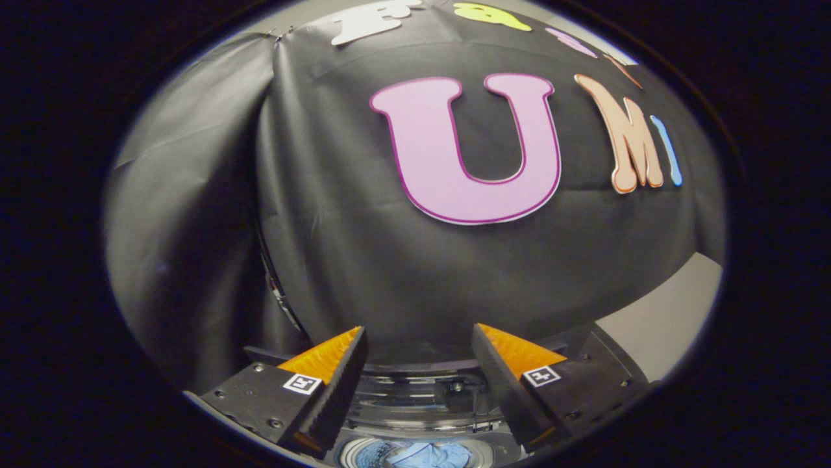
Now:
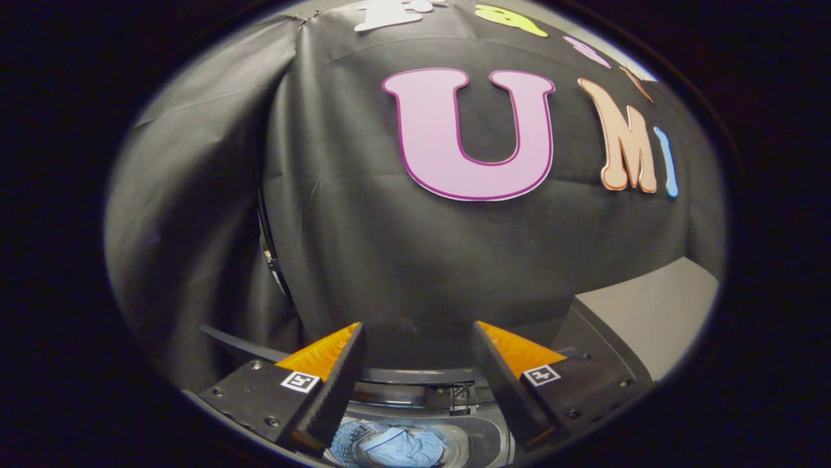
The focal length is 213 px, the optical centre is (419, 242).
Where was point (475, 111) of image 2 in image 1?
[473, 123]
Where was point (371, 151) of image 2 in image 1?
[368, 178]
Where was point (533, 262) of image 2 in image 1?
[548, 279]
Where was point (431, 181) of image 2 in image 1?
[435, 206]
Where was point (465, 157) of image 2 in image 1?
[469, 177]
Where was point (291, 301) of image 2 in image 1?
[305, 334]
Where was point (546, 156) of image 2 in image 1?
[554, 166]
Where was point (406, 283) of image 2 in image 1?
[420, 311]
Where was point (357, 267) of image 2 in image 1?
[369, 299]
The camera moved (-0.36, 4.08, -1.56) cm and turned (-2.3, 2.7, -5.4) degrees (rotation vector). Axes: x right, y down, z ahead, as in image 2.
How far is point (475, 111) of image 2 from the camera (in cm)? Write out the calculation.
In image 1: (473, 123)
Lens distortion: too large to triangulate
Estimated depth ≈ 28.4 cm
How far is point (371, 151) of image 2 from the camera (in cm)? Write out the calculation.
In image 1: (368, 178)
Lens distortion: too large to triangulate
Estimated depth ≈ 32.8 cm
